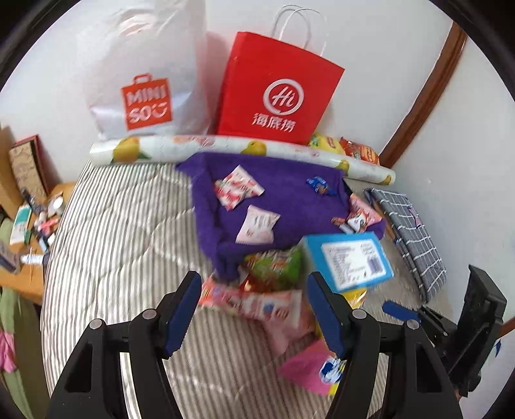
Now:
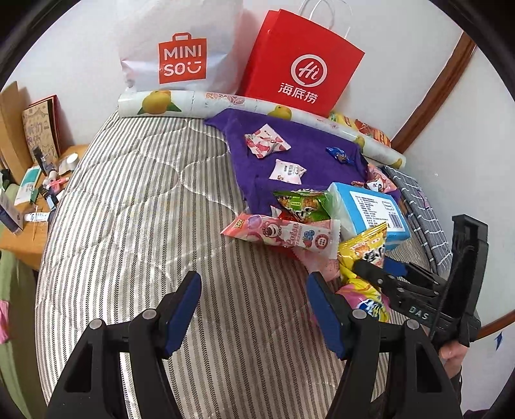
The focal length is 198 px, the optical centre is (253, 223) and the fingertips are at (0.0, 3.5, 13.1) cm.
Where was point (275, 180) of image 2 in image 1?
[239, 244]
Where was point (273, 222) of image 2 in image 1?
[235, 294]
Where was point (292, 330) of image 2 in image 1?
[259, 384]
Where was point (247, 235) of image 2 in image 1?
[212, 305]
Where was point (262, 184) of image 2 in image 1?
[224, 251]
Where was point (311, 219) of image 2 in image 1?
[276, 284]
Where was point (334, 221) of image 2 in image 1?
[294, 294]
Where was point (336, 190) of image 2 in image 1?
[306, 247]
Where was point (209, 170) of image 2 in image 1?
[179, 228]
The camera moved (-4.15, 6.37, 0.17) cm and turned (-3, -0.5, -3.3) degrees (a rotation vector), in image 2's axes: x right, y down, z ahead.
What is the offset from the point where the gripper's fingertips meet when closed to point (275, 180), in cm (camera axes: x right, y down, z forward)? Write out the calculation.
In image 1: (239, 244)
Lens distortion: small
Corrected for the turn = (239, 244) rotated by (3, 0.5, 3.3) degrees = (240, 233)
Shift in y = 233 - 180 = 53 px
Pixels from centre = 233 - 223 = 10 px
Depth = (focal length * move down - pixels from centre * move ahead) / shift = (198 * 6.37 - 10 * 0.17) / 53 = (1261.26 - 1.7) / 53 = 1259.56 / 53 = 23.8 cm
Right of the camera = (x - centre x) * depth / focal length = (275 - 253) * 23.8 / 198 = 2.6 cm
Down from the camera = (y - centre y) * depth / focal length = (180 - 223) * 23.8 / 198 = -5.2 cm
From the fingertips = (right, down, depth) - fingertips = (2.6, -5.2, 23.8) - (0.0, 3.5, 13.1) = (2.6, -8.7, 10.7) cm
Between the fingers? no
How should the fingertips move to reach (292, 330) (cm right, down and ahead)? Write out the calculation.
In image 1: (259, 384)
Lens distortion: too large to triangulate
Depth ≈ 17.8 cm
Right of the camera ≈ 3.9 cm
Down from the camera ≈ 10.8 cm
From the fingertips = (right, down, depth) - fingertips = (3.9, 10.8, 17.8) - (0.0, 3.5, 13.1) = (3.9, 7.3, 4.7) cm
Between the fingers? no
